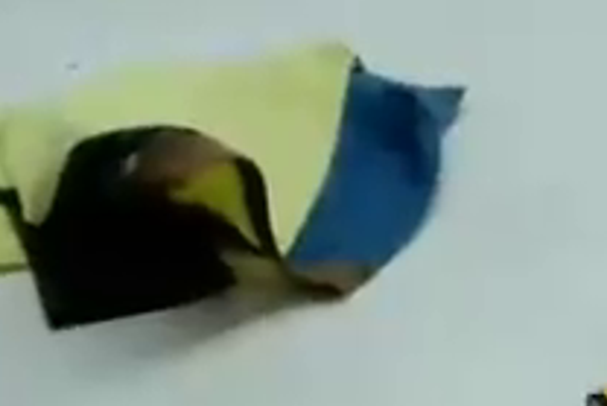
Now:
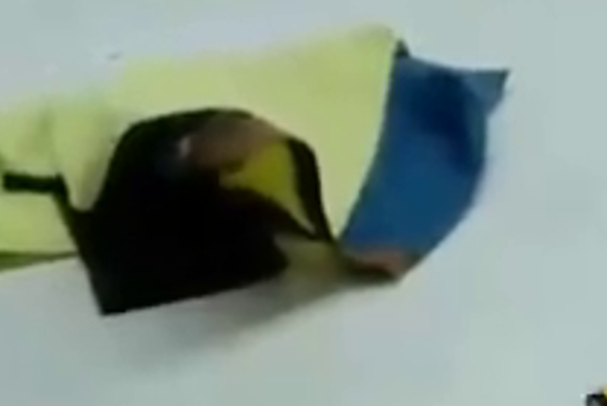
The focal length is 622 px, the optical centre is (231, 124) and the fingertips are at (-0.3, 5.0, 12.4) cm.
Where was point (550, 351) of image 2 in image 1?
[513, 365]
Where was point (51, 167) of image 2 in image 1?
[4, 180]
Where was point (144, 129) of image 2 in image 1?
[92, 146]
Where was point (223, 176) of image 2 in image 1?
[171, 192]
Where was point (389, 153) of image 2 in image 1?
[343, 169]
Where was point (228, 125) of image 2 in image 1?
[174, 143]
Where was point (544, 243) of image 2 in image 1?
[498, 260]
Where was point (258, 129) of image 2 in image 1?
[204, 147]
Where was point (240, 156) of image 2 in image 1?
[185, 174]
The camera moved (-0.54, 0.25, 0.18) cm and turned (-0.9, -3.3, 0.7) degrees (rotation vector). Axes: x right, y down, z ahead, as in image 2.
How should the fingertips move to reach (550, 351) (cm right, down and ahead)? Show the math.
Match in image 1: (513, 365)
Lens distortion: too large to triangulate
Depth by eye ≈ 21.3 cm
Right of the camera ≈ 12.7 cm
Down from the camera ≈ 9.1 cm
Offset = (right, down, depth) - fingertips = (12.7, 9.1, 21.3) - (-0.3, 5.0, 12.4) = (13.0, 4.1, 8.9) cm
Is that point where the fingertips would close? no
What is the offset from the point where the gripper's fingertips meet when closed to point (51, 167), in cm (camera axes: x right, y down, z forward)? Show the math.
Match in image 1: (4, 180)
Lens distortion: small
Corrected for the turn = (4, 180) rotated by (0.9, 3.3, -0.7) degrees = (45, 172)
Disparity in x = 45 - 51 = -6 px, too small to triangulate
Depth by eye ≈ 35.6 cm
Right of the camera ≈ -10.7 cm
Down from the camera ≈ 2.6 cm
Offset = (right, down, depth) - fingertips = (-10.7, 2.6, 35.6) - (-0.3, 5.0, 12.4) = (-10.4, -2.4, 23.2) cm
Is that point where the fingertips would close? no
